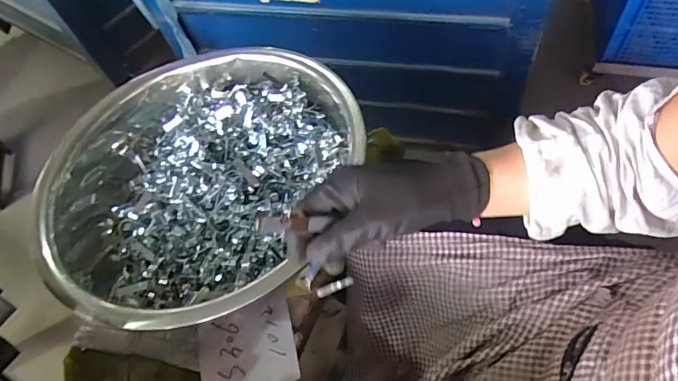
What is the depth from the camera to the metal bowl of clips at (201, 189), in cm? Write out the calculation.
Opposite edges: (46, 162), (363, 162)
True size across the view ≈ 40.8 cm
Size in the image = 363 - 46 = 317 px
Focal length ≈ 450 px
Distance = focal length * true size / size in the image = 450 * 40.8 / 317 = 57.9 cm
